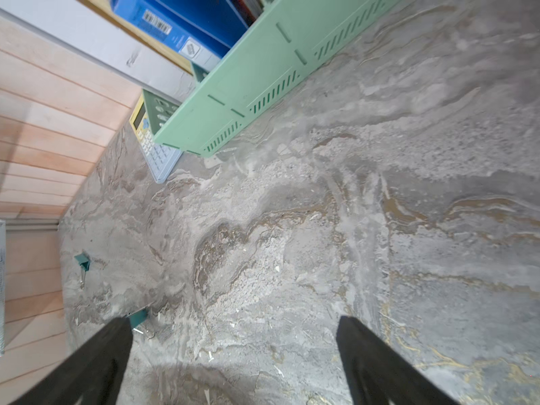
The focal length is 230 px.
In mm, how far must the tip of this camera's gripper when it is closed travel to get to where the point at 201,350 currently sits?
266

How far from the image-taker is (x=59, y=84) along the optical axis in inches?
14.62

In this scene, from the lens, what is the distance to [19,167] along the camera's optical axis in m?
0.473

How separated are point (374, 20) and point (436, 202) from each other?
156 millimetres

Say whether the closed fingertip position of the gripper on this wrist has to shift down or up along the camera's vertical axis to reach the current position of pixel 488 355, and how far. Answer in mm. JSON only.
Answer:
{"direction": "down", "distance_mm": 45}

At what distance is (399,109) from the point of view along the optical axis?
0.681 feet

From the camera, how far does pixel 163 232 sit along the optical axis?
361 mm

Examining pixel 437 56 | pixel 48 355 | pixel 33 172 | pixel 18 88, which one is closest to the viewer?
pixel 437 56

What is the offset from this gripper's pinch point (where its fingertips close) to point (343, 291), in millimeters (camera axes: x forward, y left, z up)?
(126, -79, -26)

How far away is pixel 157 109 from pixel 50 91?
317 mm

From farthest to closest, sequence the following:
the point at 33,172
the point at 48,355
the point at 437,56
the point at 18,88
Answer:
1. the point at 48,355
2. the point at 33,172
3. the point at 18,88
4. the point at 437,56

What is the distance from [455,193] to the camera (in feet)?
0.618

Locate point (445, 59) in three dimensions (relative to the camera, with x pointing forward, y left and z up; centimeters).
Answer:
(19.5, -13.1, 10.2)

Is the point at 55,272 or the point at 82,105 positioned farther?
the point at 55,272

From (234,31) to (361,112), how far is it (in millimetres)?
133

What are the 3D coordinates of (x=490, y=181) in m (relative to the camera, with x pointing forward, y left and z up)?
(0.181, -0.148, 0.013)

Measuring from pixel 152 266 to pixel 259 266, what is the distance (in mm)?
224

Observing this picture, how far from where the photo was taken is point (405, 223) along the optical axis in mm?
202

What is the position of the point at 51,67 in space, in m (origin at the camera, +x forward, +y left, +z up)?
(0.345, 0.390, 0.225)

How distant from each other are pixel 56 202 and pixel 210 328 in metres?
0.698

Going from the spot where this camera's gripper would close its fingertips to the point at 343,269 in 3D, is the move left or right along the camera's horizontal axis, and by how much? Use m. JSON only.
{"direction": "right", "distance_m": 0.080}

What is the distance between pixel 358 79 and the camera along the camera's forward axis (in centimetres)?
22.3

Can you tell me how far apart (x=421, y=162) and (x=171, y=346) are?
385 millimetres

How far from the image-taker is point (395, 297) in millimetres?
202

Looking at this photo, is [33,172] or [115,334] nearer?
[115,334]

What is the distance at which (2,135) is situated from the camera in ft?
1.300

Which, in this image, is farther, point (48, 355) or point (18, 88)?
point (48, 355)
